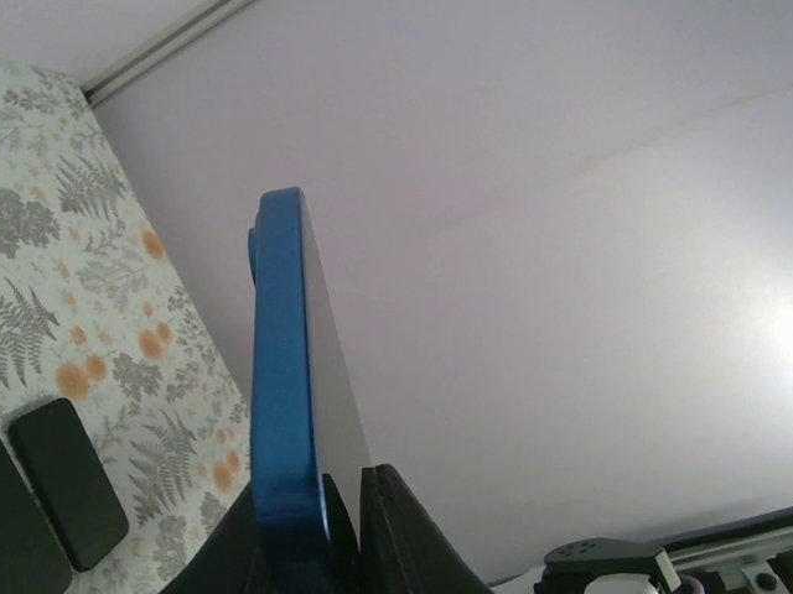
Quick question, how long is the phone @ (x=55, y=451)?
approximately 0.146 m
What would you say the width of the phone @ (x=55, y=451) is?
approximately 0.067 m
